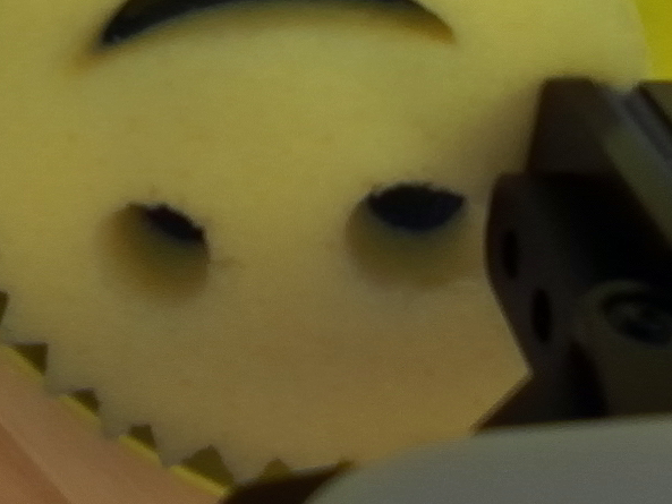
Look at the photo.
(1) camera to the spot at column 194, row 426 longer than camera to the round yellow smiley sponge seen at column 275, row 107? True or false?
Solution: true
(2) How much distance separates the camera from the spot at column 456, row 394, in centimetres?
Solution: Estimated at 18.3 centimetres.
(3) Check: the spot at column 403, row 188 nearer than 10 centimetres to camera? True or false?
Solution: false
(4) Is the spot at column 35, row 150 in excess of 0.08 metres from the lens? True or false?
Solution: true
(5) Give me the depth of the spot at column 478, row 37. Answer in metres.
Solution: 0.153 metres, roughly.
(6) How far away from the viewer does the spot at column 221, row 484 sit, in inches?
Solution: That's 8.5 inches.
